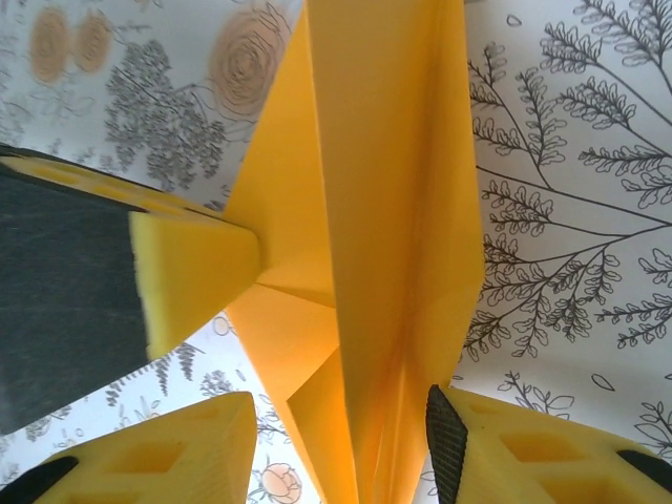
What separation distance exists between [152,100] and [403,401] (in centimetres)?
16.5

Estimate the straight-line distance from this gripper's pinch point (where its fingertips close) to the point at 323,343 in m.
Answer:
0.027

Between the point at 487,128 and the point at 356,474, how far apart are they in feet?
0.332

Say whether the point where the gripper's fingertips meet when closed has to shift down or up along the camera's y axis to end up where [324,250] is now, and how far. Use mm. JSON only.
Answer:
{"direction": "up", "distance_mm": 36}

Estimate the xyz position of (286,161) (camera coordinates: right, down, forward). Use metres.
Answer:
(-0.014, -0.024, 0.110)

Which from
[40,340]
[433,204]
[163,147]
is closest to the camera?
[40,340]

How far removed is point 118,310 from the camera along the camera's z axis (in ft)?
0.292

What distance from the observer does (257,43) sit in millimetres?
153

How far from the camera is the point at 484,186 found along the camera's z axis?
116 millimetres

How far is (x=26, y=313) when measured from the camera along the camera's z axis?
3.25 inches

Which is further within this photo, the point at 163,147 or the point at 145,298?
the point at 163,147

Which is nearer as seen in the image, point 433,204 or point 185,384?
point 433,204

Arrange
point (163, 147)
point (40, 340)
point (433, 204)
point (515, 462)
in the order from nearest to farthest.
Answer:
point (515, 462) → point (40, 340) → point (433, 204) → point (163, 147)

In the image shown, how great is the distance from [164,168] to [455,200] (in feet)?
0.444

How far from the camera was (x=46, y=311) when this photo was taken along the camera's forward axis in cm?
8.4

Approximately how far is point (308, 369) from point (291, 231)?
41 millimetres

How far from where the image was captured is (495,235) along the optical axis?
0.378ft

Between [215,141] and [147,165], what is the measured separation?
0.044 metres

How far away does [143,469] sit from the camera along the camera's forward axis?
0.228ft

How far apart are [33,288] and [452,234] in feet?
0.302

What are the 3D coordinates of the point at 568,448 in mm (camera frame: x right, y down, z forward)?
(37, 32, 65)

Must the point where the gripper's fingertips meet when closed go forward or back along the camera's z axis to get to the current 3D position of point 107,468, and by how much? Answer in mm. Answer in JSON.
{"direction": "back", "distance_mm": 33}

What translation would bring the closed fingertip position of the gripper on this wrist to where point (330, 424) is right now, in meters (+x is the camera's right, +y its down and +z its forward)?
(-0.004, 0.014, 0.024)

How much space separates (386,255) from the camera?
0.100 meters

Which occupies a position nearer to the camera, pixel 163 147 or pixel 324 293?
pixel 324 293

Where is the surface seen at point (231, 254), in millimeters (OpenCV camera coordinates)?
(-28, 1, 109)

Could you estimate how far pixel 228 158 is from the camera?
0.162 metres
